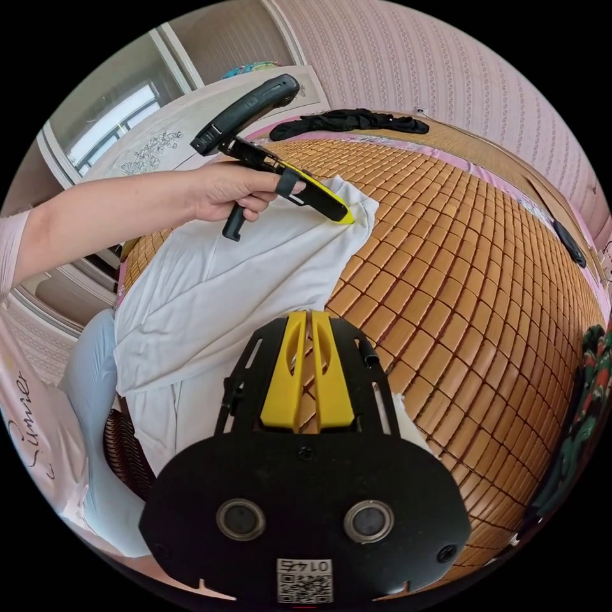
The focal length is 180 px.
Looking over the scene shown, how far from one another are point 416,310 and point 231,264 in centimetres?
29.3

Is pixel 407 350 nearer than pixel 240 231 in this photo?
Yes

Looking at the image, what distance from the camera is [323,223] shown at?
28.0cm

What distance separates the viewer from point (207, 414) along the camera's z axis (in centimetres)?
18.6

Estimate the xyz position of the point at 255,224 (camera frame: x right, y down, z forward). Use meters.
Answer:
(-0.105, -0.177, 0.329)

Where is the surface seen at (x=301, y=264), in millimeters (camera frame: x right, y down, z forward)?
(-10, -69, 255)

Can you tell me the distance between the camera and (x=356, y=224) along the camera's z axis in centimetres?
25.8

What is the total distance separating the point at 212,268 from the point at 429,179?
0.52 meters

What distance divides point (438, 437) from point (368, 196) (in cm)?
38.9

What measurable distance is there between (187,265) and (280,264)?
0.740ft

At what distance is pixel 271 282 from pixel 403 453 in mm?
244

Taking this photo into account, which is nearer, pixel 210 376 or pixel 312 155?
pixel 210 376

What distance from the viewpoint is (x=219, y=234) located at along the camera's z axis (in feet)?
1.13

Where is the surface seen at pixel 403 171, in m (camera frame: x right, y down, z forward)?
(0.230, -0.336, 0.315)

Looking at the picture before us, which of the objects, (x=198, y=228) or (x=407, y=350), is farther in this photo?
(x=198, y=228)

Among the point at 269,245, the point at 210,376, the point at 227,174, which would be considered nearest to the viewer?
the point at 227,174

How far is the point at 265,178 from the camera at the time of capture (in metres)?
0.16

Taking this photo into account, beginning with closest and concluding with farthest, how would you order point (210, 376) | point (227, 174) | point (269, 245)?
1. point (227, 174)
2. point (210, 376)
3. point (269, 245)

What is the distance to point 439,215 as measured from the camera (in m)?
0.24

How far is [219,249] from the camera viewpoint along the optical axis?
1.051 ft

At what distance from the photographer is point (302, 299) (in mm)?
227

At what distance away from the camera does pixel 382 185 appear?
30.0 cm

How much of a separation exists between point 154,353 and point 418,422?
40.0cm
